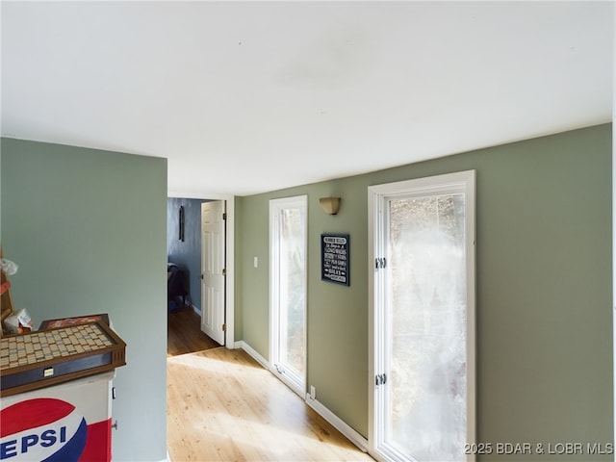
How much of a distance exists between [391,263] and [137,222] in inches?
71.9

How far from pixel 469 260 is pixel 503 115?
2.85 ft

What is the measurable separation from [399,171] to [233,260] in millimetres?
2905

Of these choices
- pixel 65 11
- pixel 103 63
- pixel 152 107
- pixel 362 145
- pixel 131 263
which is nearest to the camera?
pixel 65 11

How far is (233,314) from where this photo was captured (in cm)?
446

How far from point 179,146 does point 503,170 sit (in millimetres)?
1783

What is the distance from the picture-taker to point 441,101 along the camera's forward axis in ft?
3.69

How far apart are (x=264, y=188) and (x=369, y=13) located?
9.75 ft

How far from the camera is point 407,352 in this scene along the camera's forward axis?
2328 millimetres

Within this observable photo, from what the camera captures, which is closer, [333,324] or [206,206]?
[333,324]

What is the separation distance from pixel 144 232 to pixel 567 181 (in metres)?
2.36

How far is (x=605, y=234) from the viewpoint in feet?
4.32

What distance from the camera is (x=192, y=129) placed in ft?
4.80

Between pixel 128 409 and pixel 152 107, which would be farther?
pixel 128 409

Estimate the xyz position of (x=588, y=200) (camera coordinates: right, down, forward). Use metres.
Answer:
(1.22, -0.13, 1.36)

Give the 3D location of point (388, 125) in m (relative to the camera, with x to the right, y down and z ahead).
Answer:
(0.35, -0.46, 1.38)

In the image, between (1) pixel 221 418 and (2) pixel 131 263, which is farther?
(1) pixel 221 418

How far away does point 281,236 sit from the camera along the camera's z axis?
12.3 feet

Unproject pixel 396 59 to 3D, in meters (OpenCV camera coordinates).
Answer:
(0.24, -0.46, 0.85)

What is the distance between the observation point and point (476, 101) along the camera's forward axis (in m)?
1.12

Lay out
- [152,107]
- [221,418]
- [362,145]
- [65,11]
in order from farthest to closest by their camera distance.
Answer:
[221,418]
[362,145]
[152,107]
[65,11]

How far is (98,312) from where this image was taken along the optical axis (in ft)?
6.30

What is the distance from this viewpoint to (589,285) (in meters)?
1.36
